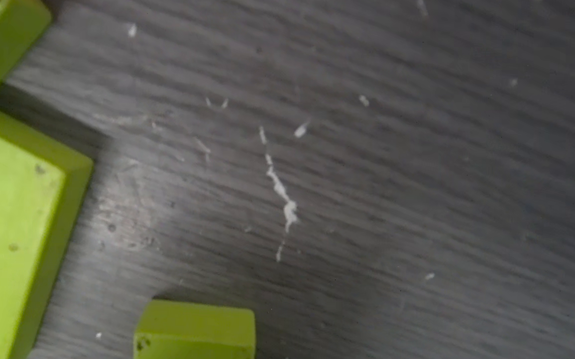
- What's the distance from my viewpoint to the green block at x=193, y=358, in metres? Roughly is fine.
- Roughly 0.07 metres.
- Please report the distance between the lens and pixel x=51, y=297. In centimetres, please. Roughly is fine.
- It's 8 centimetres away.
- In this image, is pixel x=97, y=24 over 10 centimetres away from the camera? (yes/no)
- no
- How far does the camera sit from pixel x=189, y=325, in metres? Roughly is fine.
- Roughly 0.08 metres.
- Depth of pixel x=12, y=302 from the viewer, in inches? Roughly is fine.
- I'd estimate 3 inches.
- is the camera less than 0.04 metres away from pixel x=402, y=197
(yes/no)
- no
